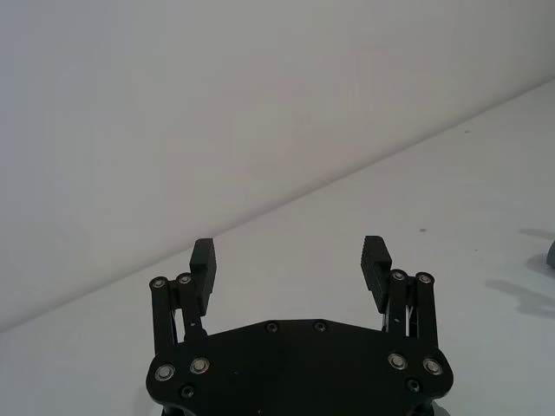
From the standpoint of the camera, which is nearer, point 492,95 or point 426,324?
point 426,324

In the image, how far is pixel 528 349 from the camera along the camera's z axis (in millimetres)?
215

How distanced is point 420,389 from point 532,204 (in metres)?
0.336

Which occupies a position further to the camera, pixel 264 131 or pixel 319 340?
pixel 264 131

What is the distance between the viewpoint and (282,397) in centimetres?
9.0

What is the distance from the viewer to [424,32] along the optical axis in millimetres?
448

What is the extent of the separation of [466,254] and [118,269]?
341 mm

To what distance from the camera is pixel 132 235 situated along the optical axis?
0.354 meters

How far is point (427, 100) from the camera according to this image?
504 mm

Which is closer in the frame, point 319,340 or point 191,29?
point 319,340

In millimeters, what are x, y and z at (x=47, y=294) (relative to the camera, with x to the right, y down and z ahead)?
(-228, 84, 335)

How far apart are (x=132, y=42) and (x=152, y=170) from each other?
0.375 ft

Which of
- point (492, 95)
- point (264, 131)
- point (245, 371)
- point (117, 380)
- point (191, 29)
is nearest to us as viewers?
point (245, 371)

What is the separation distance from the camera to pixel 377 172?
43.9 cm

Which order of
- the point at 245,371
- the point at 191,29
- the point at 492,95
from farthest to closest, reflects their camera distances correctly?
the point at 492,95 → the point at 191,29 → the point at 245,371

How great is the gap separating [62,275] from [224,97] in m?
0.240

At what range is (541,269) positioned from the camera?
0.877 ft

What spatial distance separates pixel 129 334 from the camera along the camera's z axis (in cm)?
27.9

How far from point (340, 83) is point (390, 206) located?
165 millimetres

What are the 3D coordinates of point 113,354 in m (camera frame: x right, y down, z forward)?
(-0.127, 0.113, 0.264)

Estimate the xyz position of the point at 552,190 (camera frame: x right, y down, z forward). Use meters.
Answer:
(0.292, -0.020, 0.357)

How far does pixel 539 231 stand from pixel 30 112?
17.51 inches

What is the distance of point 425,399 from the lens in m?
0.089
